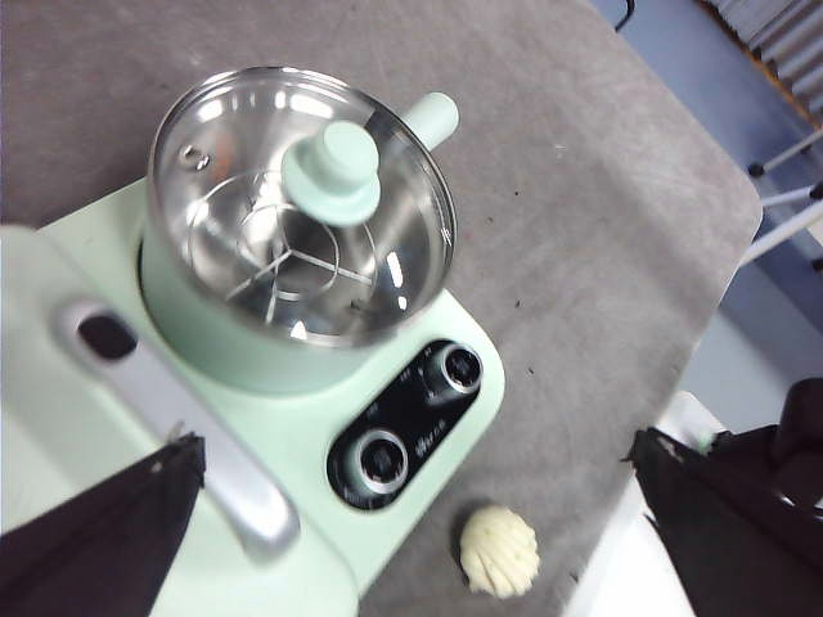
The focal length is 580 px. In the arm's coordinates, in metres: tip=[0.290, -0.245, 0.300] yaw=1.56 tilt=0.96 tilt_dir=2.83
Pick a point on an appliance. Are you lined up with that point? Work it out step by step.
Appliance: pixel (350, 420)
Where the gripper would land if lowered vertically: (277, 557)
Error right in the picture ≈ 0.043 m
Error up in the picture ≈ 0.083 m
Picture right, in the arm's axes = (cos(yaw), sin(yaw)) = (cos(1.56), sin(1.56)) = (0.011, 1.000)
Picture up, in the arm's axes = (-sin(yaw), cos(yaw)) = (-1.000, 0.011)
Move = error right × picture right + error up × picture up = 0.043 × (0.011, 1.000) + 0.083 × (-1.000, 0.011) = (-0.083, 0.044) m
New position = tip + move = (0.290, -0.245) + (-0.083, 0.044) = (0.207, -0.201) m
Length of the move = √((-0.083)² + 0.044²) = 0.094 m
Lined up (within 0.02 m)? 0.094 ≥ 0.02, so no
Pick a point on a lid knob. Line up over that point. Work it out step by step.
Lid knob: pixel (329, 167)
Where the gripper would land if lowered vertically: (277, 557)
Error right in the picture ≈ -0.011 m, ignoring height (the point only appears right of the landing spot because of the viewpoint)
Error up in the picture ≈ 0.149 m
Picture right, in the arm's axes = (cos(yaw), sin(yaw)) = (cos(1.56), sin(1.56)) = (0.011, 1.000)
Picture up, in the arm's axes = (-sin(yaw), cos(yaw)) = (-1.000, 0.011)
Move = error right × picture right + error up × picture up = -0.011 × (0.011, 1.000) + 0.149 × (-1.000, 0.011) = (-0.149, -0.009) m
New position = tip + move = (0.290, -0.245) + (-0.149, -0.009) = (0.141, -0.254) m
Length of the move = √((-0.149)² + (-0.009)²) = 0.149 m
Lined up before moving (within 0.02 m)? 0.149 ≥ 0.02, so no
